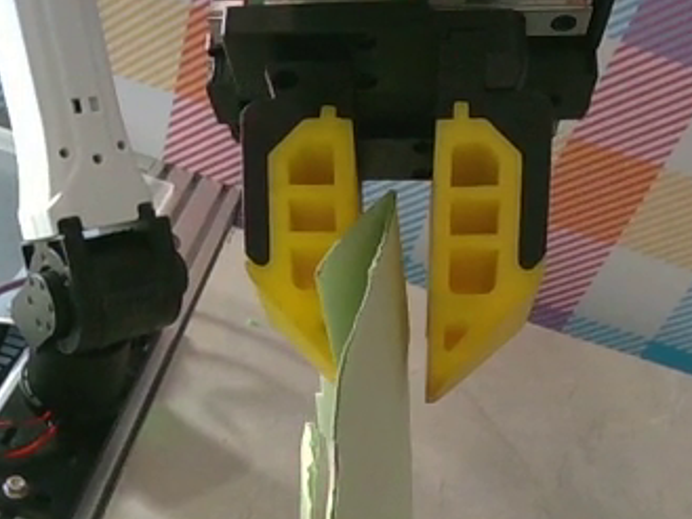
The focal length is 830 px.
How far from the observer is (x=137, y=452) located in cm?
52.6

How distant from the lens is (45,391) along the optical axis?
1.636ft

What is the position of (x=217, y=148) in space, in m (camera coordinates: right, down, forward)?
(-0.123, -0.105, 0.793)

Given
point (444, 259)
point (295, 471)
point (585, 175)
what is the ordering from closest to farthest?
point (444, 259) → point (295, 471) → point (585, 175)

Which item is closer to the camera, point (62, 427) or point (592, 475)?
point (62, 427)

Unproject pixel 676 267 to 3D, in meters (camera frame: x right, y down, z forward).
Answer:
(0.314, 0.009, 0.799)

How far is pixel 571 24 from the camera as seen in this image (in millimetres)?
206

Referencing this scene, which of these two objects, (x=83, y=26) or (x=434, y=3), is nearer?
(x=434, y=3)

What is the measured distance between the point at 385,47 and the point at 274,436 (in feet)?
1.36

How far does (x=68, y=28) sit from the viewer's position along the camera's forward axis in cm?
44.7

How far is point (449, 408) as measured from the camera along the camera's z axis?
0.65 m

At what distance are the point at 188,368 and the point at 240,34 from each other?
0.43m

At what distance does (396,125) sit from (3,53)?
12.11 inches

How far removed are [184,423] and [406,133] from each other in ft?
1.26

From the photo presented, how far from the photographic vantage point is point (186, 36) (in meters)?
0.73

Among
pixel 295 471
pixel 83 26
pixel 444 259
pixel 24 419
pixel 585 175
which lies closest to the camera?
pixel 444 259

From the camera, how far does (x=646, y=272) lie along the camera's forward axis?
804 mm

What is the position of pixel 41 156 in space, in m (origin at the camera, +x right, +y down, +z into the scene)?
(-0.164, -0.055, 0.442)

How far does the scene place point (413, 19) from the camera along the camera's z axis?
19.7 centimetres

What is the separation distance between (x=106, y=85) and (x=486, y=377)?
396 mm

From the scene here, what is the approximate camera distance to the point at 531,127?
0.624 ft

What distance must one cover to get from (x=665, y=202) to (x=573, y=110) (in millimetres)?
587

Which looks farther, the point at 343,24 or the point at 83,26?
the point at 83,26
